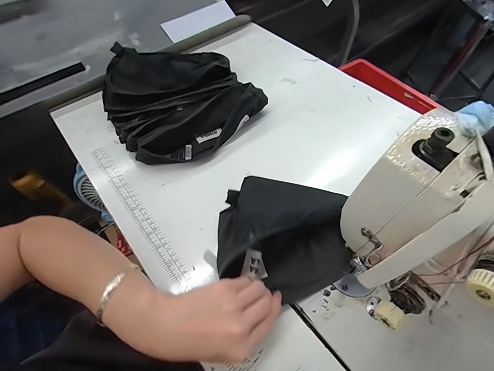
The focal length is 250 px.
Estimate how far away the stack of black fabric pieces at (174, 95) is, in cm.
47.1
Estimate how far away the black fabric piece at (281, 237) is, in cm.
31.1
